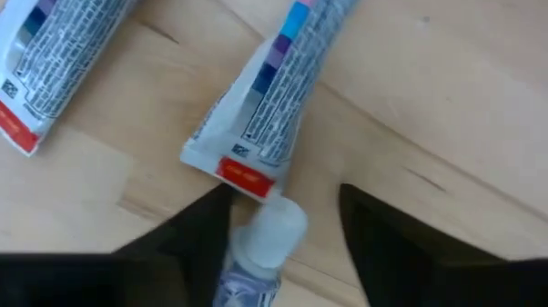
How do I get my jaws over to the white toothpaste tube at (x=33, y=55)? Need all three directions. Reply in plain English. Go 3.1 in to the left, 2.0 in up and 0.2 in back.
